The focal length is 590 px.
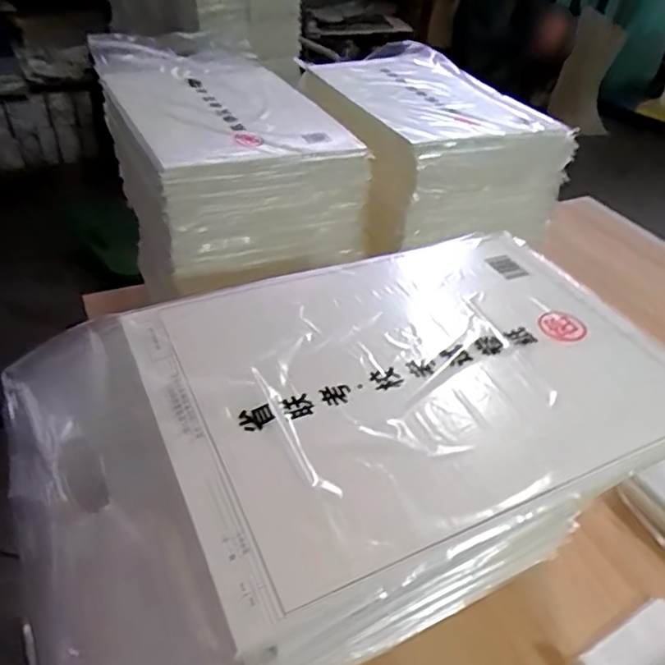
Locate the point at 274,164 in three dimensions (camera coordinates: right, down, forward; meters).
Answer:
(-0.071, -0.206, 0.721)

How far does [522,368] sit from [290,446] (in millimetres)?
185

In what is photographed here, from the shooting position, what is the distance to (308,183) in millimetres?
757

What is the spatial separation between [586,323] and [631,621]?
37.5cm

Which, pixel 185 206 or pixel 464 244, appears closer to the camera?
pixel 464 244

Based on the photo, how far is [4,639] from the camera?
1500 millimetres

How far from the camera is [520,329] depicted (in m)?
0.465

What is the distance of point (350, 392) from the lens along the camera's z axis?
0.405 meters

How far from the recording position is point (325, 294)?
0.482 meters

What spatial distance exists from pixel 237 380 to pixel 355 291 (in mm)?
140

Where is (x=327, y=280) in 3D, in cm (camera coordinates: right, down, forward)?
(-0.4, -4.4, 49.6)

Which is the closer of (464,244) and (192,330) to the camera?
(192,330)

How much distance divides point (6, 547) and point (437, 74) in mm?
1547

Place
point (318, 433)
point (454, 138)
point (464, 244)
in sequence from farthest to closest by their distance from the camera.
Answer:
1. point (454, 138)
2. point (464, 244)
3. point (318, 433)

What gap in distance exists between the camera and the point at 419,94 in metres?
0.959

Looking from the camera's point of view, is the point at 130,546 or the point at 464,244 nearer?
the point at 130,546

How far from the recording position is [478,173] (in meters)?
0.816

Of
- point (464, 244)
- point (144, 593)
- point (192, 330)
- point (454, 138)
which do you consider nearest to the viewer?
point (144, 593)

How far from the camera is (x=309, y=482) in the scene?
34.3 cm

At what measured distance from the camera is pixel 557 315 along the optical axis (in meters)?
0.481

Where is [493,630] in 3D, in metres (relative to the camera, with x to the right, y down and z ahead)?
(0.176, 0.325, 0.642)

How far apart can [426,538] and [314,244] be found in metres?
0.550

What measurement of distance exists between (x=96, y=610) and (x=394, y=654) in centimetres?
43.9
